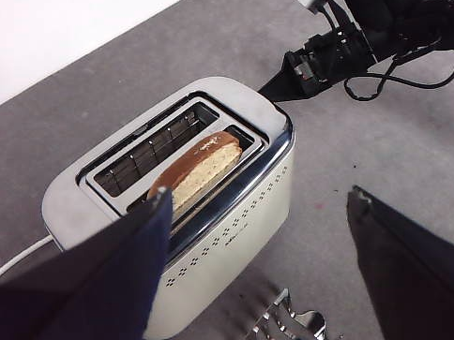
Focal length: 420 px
Q: To crop the toaster seen at (227,218) out of the photo while keeping the bread seen at (200,164), which edge should you trim from: top or bottom?
A: bottom
Q: If you pan a magnifier downward starting at the photo's top edge, which of the bread seen at (200,164) or the toaster seen at (227,218) does it pass over first?
A: the bread
